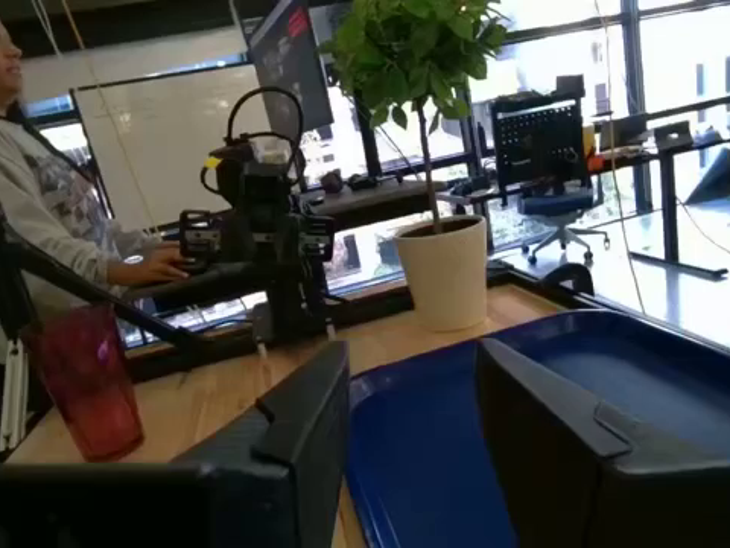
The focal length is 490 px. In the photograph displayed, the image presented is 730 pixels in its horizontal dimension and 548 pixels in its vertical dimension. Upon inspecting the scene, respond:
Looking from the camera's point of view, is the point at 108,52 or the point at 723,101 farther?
the point at 723,101

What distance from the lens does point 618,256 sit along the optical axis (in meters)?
3.501

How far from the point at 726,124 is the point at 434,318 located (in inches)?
195.04

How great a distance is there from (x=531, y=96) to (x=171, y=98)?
2172 mm

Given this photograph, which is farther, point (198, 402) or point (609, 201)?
point (609, 201)

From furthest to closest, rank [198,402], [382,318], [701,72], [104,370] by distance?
[701,72] → [382,318] → [198,402] → [104,370]

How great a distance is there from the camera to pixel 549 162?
2408mm

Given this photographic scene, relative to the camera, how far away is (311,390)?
79mm

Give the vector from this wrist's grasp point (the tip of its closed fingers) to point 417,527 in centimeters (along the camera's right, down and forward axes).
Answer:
(2.6, 16.3, 24.3)

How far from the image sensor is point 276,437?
0.208ft

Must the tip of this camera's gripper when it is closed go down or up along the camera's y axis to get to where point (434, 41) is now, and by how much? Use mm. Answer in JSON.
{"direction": "up", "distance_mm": 275}

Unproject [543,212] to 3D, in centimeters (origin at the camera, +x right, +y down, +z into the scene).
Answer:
(123.8, -42.6, 339.2)

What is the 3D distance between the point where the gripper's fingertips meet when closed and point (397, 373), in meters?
0.469

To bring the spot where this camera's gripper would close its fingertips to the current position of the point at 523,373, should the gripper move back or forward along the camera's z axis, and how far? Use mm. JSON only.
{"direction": "back", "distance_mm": 23}

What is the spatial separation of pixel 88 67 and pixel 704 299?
392.1 cm

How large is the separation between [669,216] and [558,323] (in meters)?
2.957

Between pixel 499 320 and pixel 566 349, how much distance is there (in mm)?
128

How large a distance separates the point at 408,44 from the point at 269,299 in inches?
16.00

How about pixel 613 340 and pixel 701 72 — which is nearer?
pixel 613 340

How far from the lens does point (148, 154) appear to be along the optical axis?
3.142m

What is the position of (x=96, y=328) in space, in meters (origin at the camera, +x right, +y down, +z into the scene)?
(-0.286, 0.058, 0.526)

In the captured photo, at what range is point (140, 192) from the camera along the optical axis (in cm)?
314.2

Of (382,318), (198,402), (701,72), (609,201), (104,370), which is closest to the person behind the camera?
(104,370)

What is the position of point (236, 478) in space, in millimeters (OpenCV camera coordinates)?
(-11, 17, 40)

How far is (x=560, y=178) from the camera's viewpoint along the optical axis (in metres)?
2.424

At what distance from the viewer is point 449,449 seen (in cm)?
43.3

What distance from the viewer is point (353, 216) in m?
1.160
